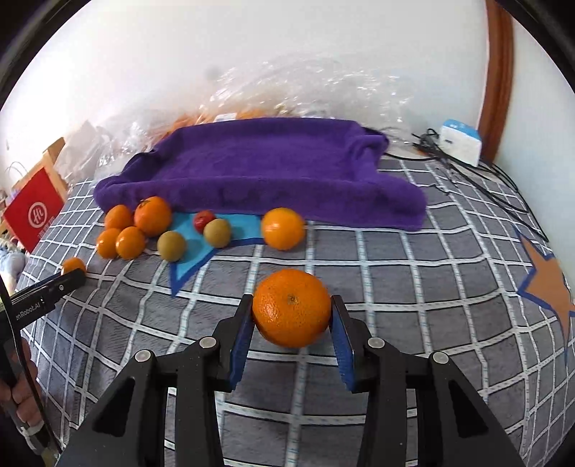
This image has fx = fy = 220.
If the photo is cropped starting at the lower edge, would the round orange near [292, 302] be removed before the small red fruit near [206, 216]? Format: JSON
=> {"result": "yes"}
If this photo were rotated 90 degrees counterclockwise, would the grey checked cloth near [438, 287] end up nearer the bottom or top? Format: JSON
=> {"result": "top"}
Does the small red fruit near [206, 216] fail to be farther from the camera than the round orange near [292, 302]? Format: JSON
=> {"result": "no"}
